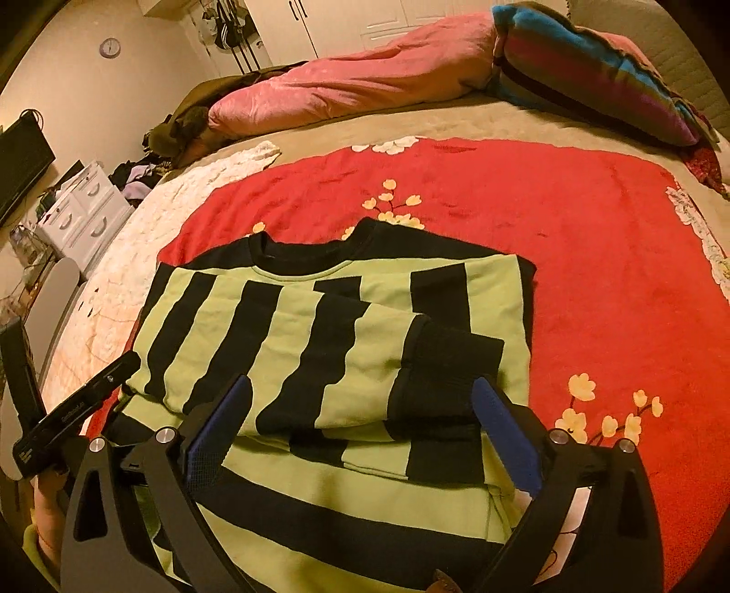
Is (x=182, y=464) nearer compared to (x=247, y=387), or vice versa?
(x=182, y=464)

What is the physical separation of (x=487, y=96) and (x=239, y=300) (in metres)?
0.74

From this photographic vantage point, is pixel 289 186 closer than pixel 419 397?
No

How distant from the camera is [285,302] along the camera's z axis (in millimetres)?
230

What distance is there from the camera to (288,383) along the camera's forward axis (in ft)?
0.60

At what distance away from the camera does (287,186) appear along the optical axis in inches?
14.94

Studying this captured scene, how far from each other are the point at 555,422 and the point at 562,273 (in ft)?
0.41

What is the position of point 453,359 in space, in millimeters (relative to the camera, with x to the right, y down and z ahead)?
(49, 32, 142)

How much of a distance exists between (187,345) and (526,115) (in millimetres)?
697

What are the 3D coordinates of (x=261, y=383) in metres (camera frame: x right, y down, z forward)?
(-0.076, 0.063, 0.195)

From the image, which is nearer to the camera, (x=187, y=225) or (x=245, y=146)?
(x=187, y=225)

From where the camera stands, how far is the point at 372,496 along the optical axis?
0.14 metres

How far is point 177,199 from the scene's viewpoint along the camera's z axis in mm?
589

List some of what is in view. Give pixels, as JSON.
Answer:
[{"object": "pale green sleeve cuff", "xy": [31, 544]}]

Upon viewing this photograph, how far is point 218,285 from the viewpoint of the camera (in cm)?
25.6

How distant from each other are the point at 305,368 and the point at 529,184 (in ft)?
1.00

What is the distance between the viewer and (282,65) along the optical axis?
77.5 cm

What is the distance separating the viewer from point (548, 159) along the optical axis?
11.24 inches
